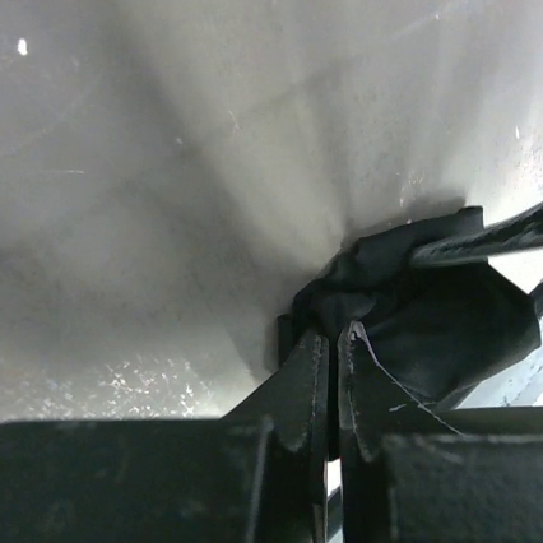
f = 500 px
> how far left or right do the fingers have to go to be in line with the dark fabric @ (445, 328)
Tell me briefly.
For the dark fabric: 3.5 cm to the right.
